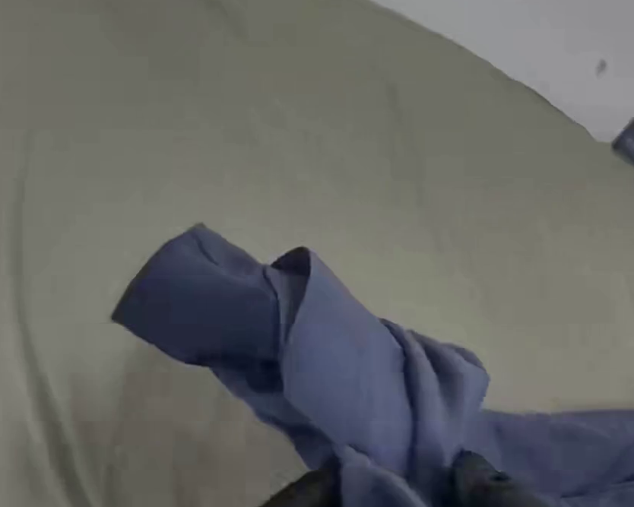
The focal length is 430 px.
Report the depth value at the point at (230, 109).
Depth: 41.3 centimetres.

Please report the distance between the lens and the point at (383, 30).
Depth: 86.0 centimetres.

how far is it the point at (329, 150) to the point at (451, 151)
~20.1 centimetres

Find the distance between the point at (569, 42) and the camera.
Roughly 97.2 centimetres from the viewpoint.

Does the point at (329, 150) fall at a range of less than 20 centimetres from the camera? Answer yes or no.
no

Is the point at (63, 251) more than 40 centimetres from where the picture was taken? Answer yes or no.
no

